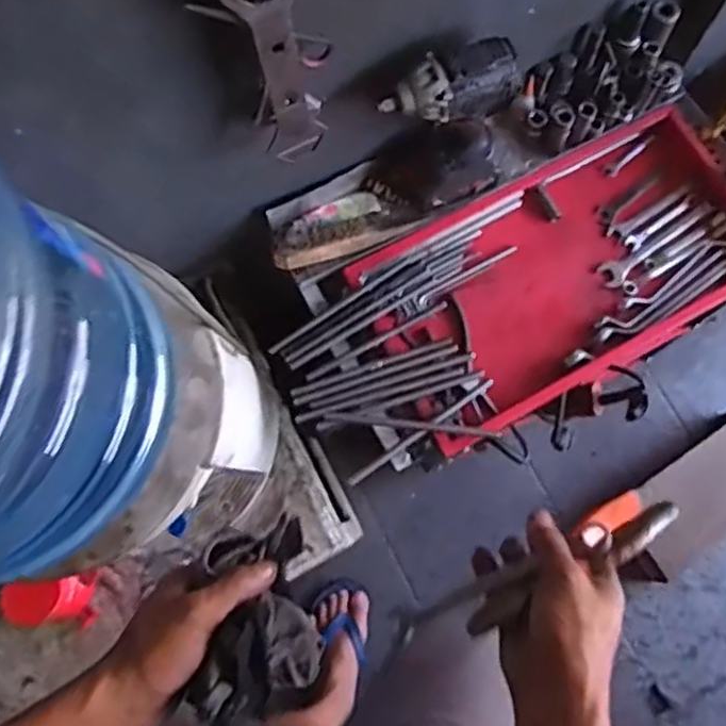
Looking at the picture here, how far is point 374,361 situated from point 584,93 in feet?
1.408

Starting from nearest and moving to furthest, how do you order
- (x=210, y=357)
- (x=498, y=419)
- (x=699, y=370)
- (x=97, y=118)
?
(x=97, y=118), (x=210, y=357), (x=498, y=419), (x=699, y=370)

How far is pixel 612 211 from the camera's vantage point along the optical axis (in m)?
0.886

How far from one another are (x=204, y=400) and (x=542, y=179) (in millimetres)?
499

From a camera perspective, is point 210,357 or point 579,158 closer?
point 210,357

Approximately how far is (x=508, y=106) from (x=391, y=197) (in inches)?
7.66

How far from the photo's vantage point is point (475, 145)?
2.600 ft

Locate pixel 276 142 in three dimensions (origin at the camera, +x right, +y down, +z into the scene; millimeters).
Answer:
(-78, -203, 633)

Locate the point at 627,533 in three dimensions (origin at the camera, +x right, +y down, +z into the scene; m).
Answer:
(0.196, 0.122, 0.530)

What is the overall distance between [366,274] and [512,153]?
0.820 ft

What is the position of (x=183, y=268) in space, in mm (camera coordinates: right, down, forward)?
(-212, -118, 859)

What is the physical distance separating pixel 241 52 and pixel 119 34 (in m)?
0.101

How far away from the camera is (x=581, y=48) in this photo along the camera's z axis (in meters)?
0.809

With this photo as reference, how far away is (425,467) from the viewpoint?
1.276 metres

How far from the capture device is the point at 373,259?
33.62 inches

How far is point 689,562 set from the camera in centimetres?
124.6

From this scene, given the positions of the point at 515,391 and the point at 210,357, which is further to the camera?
the point at 515,391

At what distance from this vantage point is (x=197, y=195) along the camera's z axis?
0.751 meters

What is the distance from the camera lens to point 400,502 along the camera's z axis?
1.304 m

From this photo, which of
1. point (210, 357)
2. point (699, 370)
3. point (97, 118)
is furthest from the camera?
point (699, 370)

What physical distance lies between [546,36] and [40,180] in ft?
1.799

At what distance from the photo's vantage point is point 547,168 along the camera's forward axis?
2.818 ft
